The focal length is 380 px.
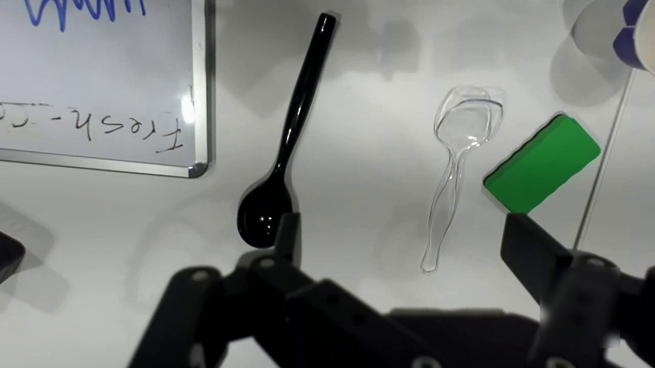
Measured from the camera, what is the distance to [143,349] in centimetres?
8.2

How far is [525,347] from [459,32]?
0.316m

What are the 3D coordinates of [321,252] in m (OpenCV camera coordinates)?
(-0.011, 0.077, 0.429)

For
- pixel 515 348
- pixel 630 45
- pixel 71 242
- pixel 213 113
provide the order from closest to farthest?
pixel 515 348
pixel 630 45
pixel 213 113
pixel 71 242

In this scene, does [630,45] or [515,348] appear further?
[630,45]

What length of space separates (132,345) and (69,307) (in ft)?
0.287

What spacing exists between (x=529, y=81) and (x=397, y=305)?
286 millimetres

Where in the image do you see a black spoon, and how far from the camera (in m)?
(302, 102), 0.349 m

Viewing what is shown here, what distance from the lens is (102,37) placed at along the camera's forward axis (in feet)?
1.092

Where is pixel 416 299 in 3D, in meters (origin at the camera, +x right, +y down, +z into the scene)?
(0.104, 0.138, 0.453)

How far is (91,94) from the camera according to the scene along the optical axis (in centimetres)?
35.1

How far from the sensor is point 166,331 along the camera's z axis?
0.087m

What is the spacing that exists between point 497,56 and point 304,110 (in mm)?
185

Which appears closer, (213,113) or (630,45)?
(630,45)

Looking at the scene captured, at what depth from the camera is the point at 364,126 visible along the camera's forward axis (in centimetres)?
37.3

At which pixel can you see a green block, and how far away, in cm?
(542, 163), 37.7 cm

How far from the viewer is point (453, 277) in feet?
1.448

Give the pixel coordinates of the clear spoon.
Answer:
(446, 196)

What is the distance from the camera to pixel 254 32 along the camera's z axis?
1.103 feet

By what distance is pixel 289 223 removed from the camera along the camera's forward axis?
144 mm
